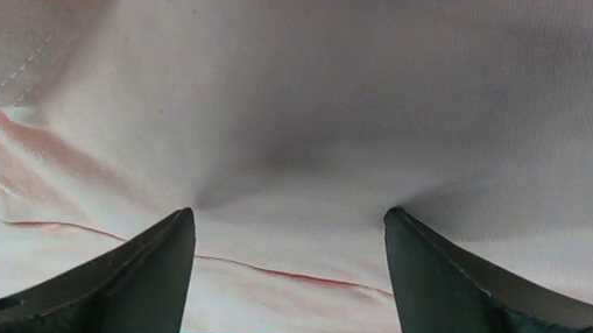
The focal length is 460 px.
The distance separating the pink cloth at pixel (298,58) from the fingertips is six centimetres.
